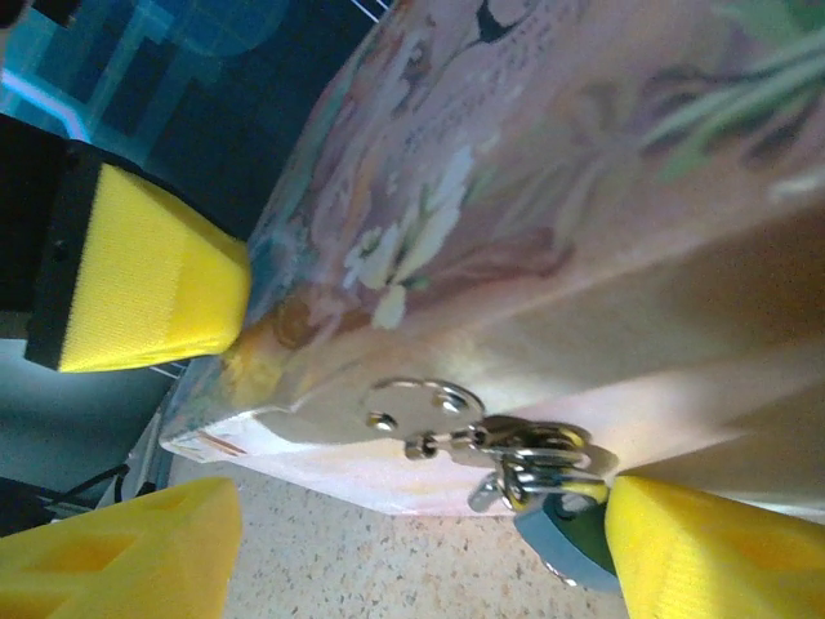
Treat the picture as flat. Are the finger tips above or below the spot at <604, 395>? below
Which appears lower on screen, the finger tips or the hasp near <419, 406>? the finger tips
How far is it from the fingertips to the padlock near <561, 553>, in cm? ~2.8 centimetres
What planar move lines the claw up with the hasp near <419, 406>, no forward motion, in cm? left: 0.1 centimetres, then up: 2.8 centimetres
